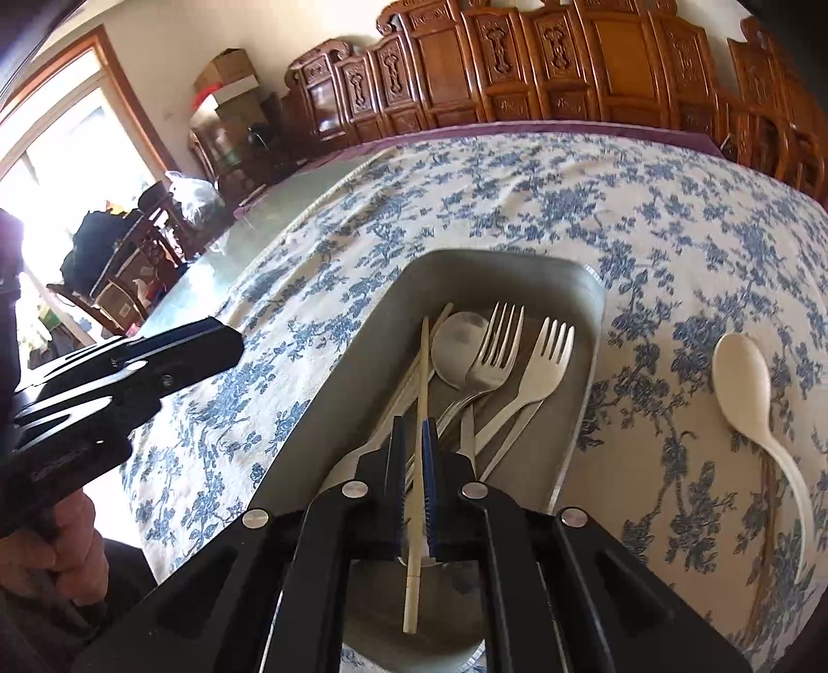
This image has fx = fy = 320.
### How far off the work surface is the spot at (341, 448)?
2.0 cm.

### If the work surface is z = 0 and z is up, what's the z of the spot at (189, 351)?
11.9 cm.

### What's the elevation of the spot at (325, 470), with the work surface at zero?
2.2 cm.

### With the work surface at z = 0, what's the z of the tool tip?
5.1 cm.

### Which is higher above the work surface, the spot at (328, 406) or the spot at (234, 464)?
The spot at (328, 406).

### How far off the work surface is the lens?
16.8 cm.

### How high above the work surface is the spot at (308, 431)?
4.7 cm.

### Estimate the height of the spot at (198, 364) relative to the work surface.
11.3 cm.

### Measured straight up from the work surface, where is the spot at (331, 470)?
1.9 cm.

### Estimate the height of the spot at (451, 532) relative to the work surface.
8.7 cm.

